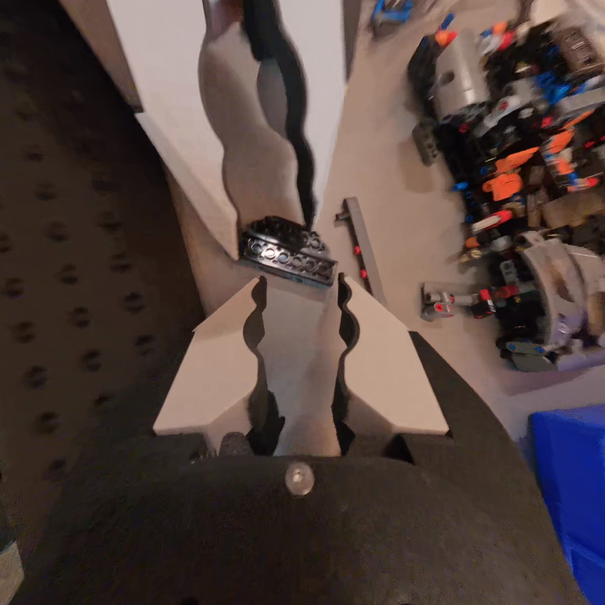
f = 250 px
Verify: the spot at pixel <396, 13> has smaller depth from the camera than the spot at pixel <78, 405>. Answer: no
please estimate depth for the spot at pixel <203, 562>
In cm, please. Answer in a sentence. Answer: The range from the camera to the spot at pixel <203, 562> is 4.0 cm.
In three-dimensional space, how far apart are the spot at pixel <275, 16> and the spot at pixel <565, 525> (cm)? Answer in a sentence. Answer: distance from the spot at pixel <275, 16> to the spot at pixel <565, 525> is roughly 27.5 cm
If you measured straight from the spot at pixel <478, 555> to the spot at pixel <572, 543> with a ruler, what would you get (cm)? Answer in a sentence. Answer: A string stretched from the spot at pixel <478, 555> to the spot at pixel <572, 543> would measure 17.4 cm.
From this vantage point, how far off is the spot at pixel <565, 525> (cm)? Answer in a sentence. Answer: The distance from the camera to the spot at pixel <565, 525> is 14.1 cm.
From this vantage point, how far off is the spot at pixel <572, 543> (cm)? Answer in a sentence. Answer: The depth at the spot at pixel <572, 543> is 13.5 cm.
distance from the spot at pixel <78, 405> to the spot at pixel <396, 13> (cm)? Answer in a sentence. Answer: From the spot at pixel <78, 405> to the spot at pixel <396, 13> it is 32.5 cm.
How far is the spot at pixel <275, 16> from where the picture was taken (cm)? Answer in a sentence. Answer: The range from the camera to the spot at pixel <275, 16> is 8.5 cm.
